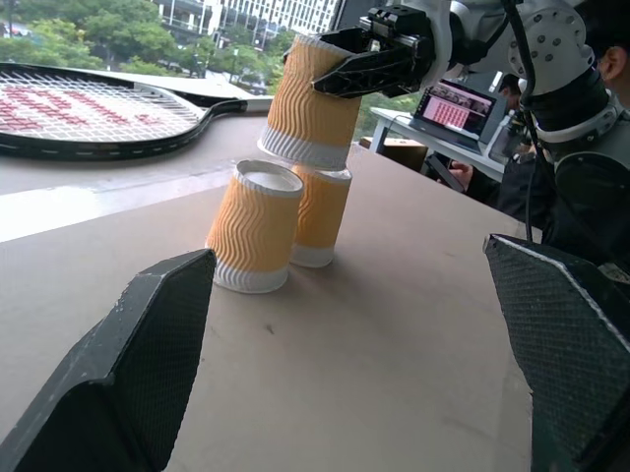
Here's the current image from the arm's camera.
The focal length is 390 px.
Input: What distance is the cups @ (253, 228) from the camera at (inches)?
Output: 10.8 inches
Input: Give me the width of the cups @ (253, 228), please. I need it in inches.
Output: 2.3 inches
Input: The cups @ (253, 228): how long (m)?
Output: 0.100 metres
